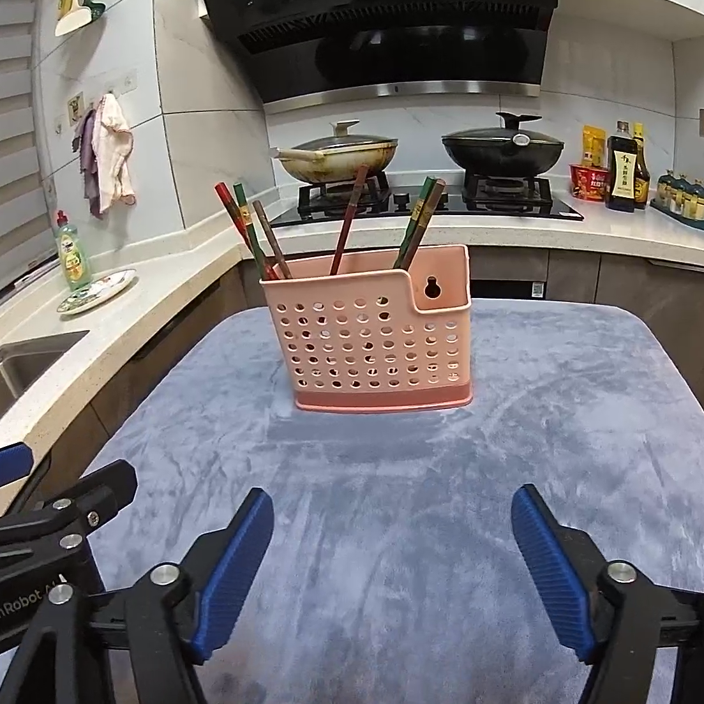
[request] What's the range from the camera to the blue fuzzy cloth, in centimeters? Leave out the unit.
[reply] 20.5
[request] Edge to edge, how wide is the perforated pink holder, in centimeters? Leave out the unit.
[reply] 17.8
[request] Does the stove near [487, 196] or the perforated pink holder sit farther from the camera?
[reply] stove
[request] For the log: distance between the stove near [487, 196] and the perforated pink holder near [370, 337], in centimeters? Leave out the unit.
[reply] 76.9
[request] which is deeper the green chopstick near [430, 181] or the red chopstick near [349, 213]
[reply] red chopstick
